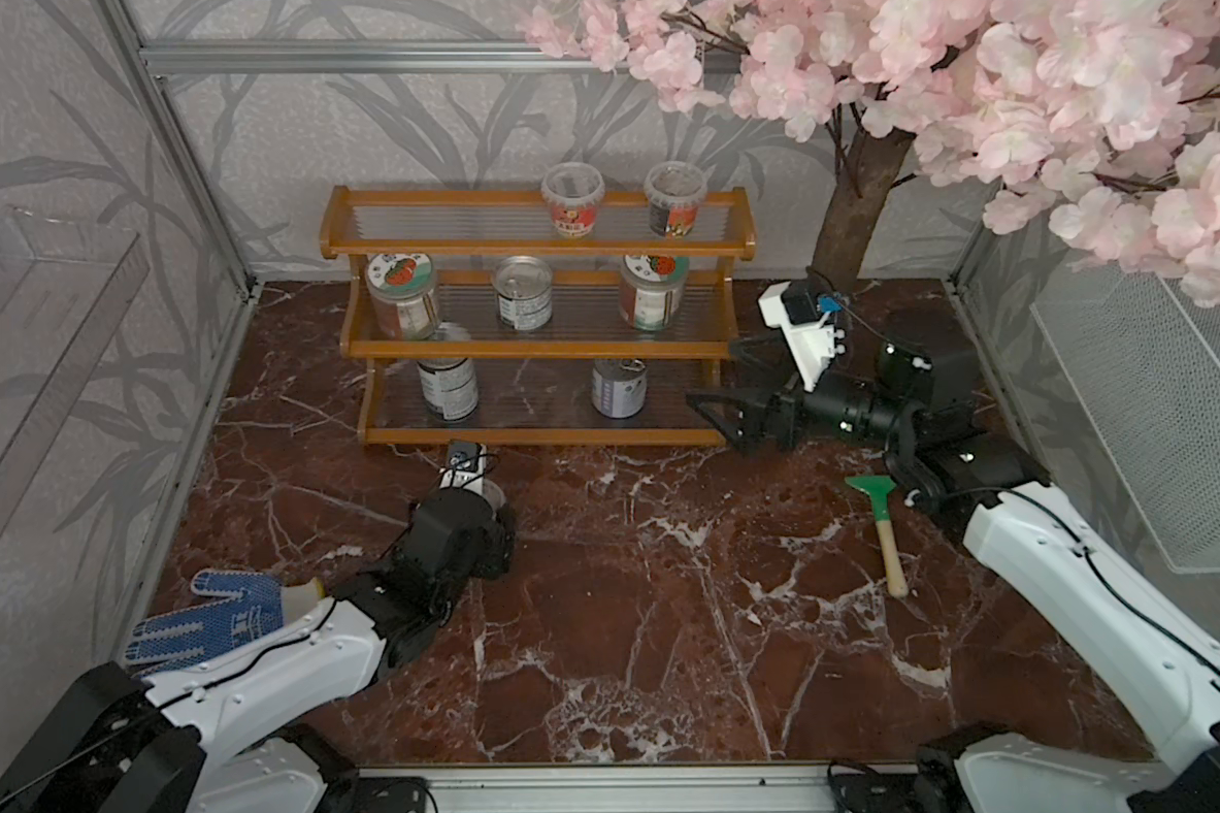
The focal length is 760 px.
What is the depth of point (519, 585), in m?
0.908
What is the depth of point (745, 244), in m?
0.849
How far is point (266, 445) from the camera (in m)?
1.045
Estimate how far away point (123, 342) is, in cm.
96.8
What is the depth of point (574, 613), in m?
0.891
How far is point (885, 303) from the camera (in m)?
1.200
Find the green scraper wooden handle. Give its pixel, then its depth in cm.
(896, 579), 89.7 cm
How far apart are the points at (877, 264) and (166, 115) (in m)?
1.097
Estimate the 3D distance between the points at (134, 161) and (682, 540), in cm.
85.6
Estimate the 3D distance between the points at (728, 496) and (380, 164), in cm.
68.0
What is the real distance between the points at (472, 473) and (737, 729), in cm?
39.4
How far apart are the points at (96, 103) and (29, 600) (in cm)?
57.0
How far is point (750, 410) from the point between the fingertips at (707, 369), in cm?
10.2
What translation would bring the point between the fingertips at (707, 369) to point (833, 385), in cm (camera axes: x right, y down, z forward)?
9.5, 1.0, -7.8
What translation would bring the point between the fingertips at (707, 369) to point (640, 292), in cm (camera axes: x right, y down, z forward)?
-4.9, -8.6, 17.6
